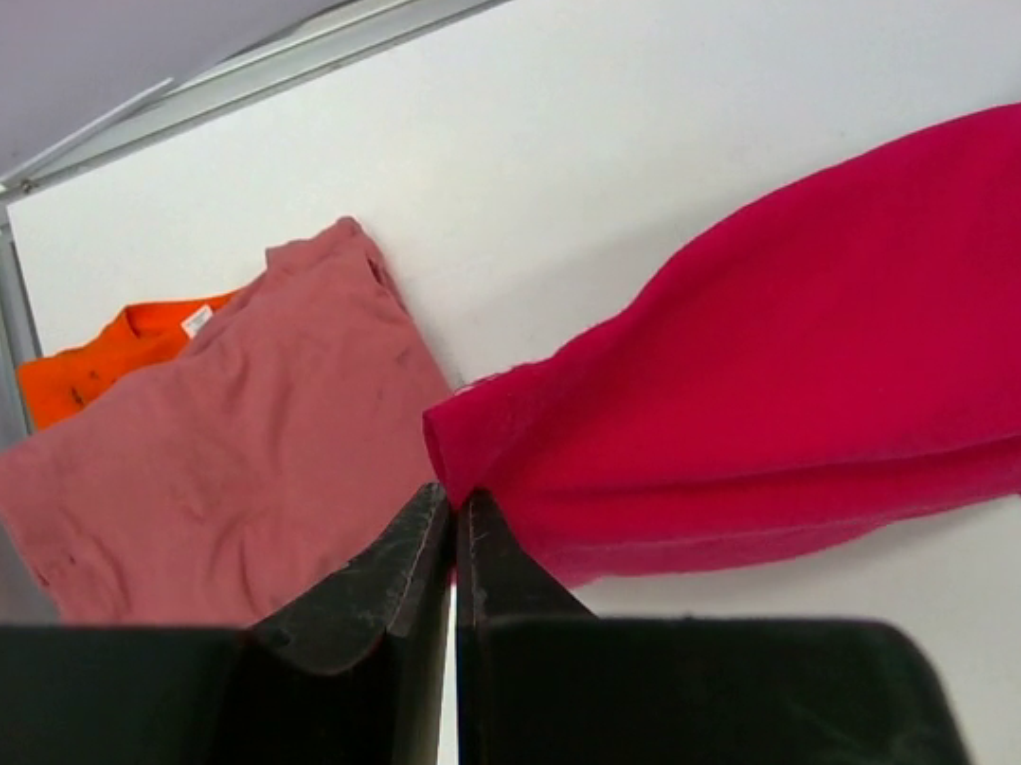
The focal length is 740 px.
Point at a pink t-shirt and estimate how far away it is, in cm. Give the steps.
Position in the image: (241, 464)
Opposite edges: (52, 594), (415, 328)
Apparent size = sqrt((415 - 52)^2 + (594 - 328)^2) = 450 px
Physical size ≈ 28.2 cm
Distance = focal length * physical size / apparent size = 740 * 28.2 / 450 = 46.4 cm
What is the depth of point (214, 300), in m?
0.55
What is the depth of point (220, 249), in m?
0.57
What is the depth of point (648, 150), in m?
0.55
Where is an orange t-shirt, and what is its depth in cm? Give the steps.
Position in the image: (148, 332)
Opposite edges: (25, 402), (217, 295)
Apparent size = sqrt((217 - 25)^2 + (402 - 295)^2) = 220 px
Physical size ≈ 15.2 cm
Distance = focal length * physical size / apparent size = 740 * 15.2 / 220 = 51.1 cm
